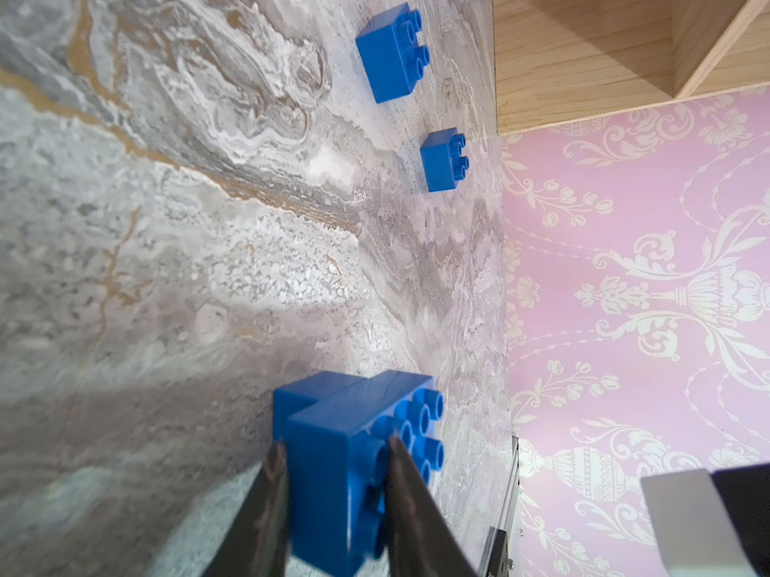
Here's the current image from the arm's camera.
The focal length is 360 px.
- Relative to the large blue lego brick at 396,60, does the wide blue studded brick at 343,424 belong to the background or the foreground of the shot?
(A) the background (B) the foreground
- B
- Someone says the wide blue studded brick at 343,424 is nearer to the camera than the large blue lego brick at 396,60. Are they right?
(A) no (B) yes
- B
